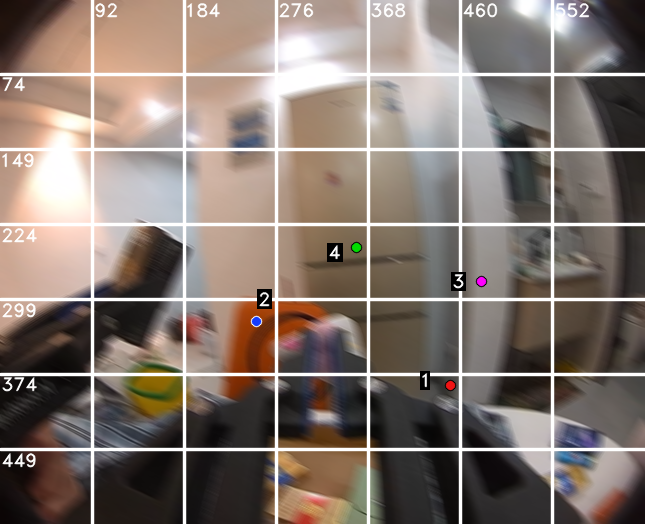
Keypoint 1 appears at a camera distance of 126.3 cm.
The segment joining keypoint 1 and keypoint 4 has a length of 106.1 cm.
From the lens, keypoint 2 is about 71.7 cm away.
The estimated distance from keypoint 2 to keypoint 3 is 99.9 cm.
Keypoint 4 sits 101.4 cm from the camera.
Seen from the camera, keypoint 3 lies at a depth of 100.0 cm.
